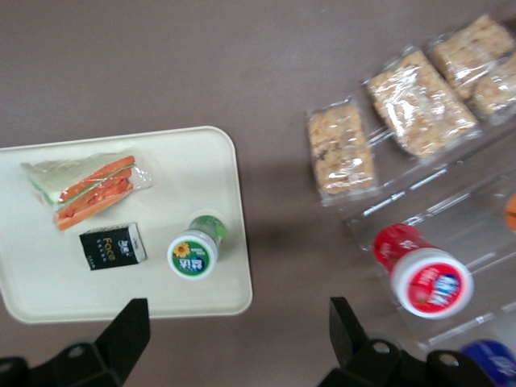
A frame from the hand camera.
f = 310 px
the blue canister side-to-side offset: Right 20.1 centimetres.
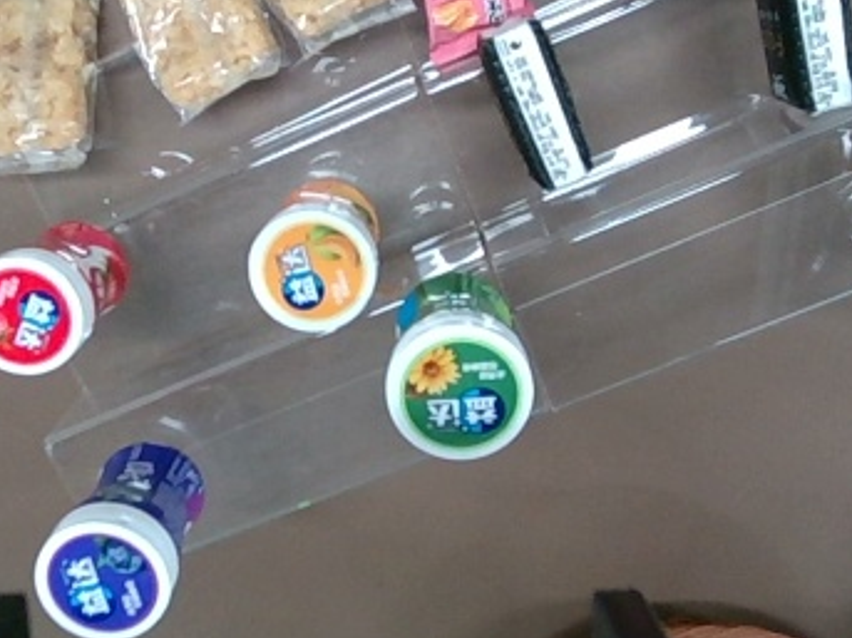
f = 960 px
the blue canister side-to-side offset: Left 9.9 centimetres.
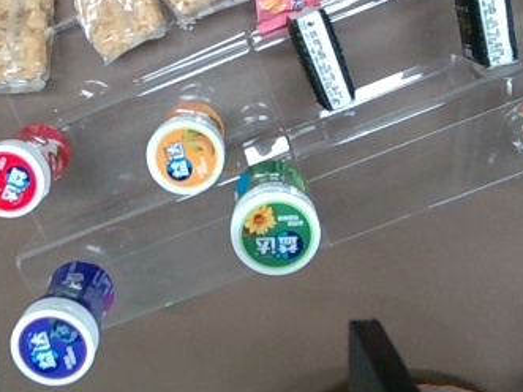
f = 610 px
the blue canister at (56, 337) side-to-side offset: Left 9.4 centimetres.
